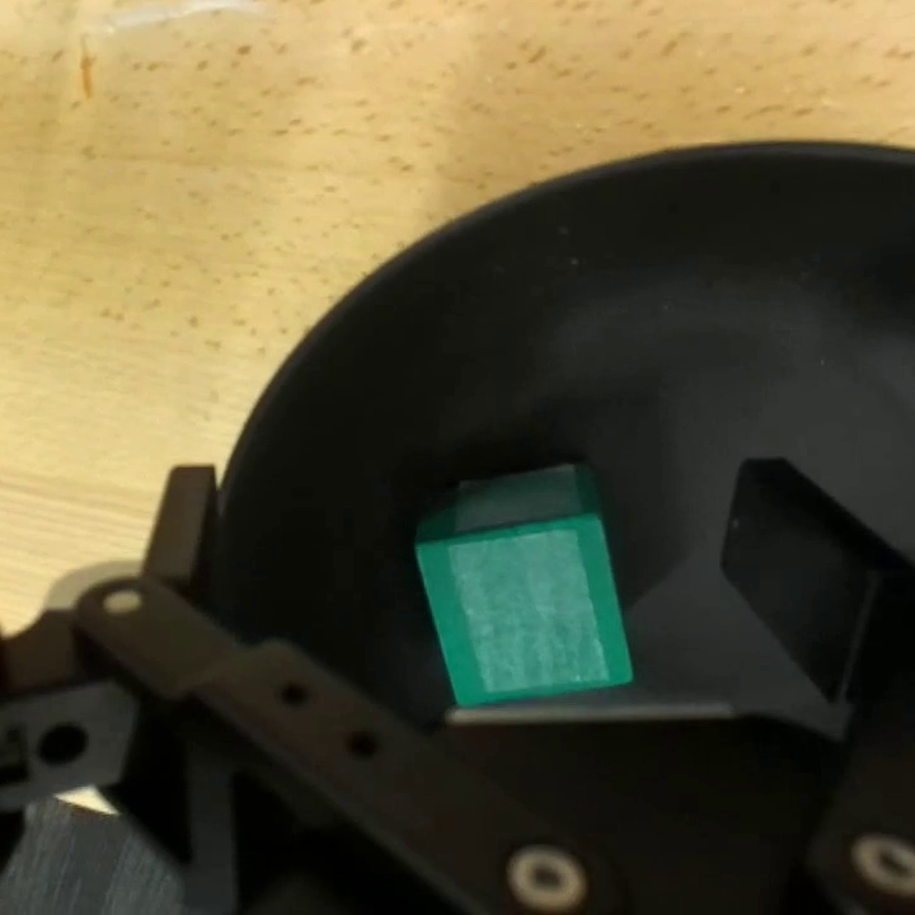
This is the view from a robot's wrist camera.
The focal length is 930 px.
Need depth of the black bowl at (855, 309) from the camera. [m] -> 0.170m or so.
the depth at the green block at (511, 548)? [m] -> Looks like 0.185m.
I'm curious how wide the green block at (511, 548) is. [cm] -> It measures about 3.7cm.
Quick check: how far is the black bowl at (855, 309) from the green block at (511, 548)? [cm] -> Roughly 7.6cm in a straight line.
